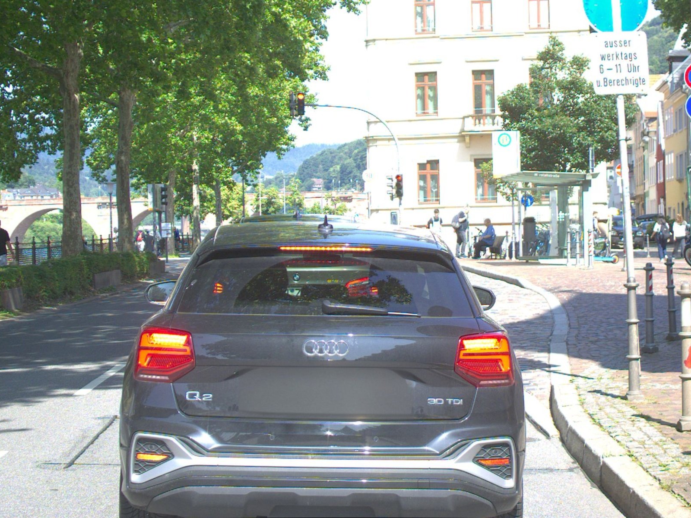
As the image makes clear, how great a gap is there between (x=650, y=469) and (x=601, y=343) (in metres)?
8.41

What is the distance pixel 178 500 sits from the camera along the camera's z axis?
240 inches

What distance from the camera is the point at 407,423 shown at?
597 centimetres

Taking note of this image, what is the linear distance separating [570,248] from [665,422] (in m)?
31.5

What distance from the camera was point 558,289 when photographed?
27.1 meters

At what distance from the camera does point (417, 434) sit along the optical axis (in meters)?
6.06

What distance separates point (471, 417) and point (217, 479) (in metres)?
1.06

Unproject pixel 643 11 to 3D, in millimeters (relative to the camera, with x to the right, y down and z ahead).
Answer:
(2454, -2021, 12172)

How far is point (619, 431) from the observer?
30.8 ft

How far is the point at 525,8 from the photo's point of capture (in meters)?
69.3

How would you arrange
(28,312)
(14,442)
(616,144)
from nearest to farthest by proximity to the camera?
1. (14,442)
2. (28,312)
3. (616,144)

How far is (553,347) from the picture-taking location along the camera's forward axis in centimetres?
1643

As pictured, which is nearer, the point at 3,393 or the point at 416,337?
the point at 416,337

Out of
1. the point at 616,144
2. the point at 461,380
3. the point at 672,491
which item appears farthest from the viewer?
the point at 616,144

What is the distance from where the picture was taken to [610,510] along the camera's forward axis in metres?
8.01

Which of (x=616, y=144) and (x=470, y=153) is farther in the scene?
(x=470, y=153)

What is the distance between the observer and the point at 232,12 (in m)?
36.4

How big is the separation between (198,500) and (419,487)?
2.97ft

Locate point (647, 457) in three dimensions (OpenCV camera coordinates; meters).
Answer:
(1.75, 1.14, 8.56)

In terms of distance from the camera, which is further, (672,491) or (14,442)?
(14,442)

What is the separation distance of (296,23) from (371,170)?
1236 inches

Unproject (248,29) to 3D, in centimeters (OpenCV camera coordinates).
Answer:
(-238, -559, 3625)

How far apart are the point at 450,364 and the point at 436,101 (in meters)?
64.6
